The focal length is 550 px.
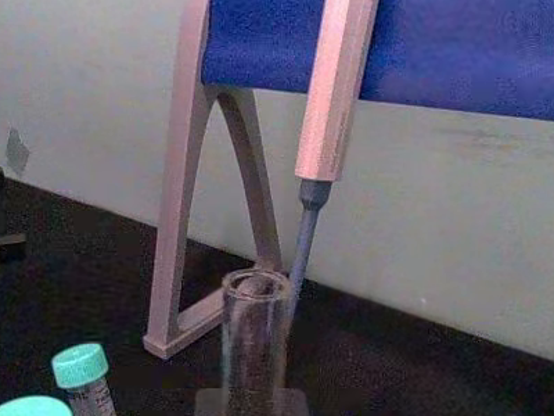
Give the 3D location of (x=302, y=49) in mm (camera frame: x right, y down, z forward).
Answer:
(15, -94, 331)

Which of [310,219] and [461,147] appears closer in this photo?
[310,219]

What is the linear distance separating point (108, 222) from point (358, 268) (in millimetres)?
326

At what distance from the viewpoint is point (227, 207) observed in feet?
1.897

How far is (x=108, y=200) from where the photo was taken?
2.292 feet

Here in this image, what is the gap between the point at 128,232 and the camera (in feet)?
2.084

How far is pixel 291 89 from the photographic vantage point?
13.32 inches

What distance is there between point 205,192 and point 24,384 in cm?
27.9

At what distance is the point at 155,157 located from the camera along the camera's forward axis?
62.0 cm

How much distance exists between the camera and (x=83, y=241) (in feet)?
2.002

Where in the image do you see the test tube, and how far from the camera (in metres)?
[255, 386], 0.133 metres

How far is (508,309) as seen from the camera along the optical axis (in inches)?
17.18

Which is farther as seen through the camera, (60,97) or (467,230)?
(60,97)

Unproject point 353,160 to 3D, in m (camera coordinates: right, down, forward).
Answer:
(0.064, -0.040, 0.473)

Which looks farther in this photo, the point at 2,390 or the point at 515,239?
the point at 515,239

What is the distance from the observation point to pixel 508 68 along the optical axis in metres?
0.269

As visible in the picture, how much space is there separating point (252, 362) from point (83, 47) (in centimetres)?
59.4

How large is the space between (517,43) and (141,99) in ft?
1.405
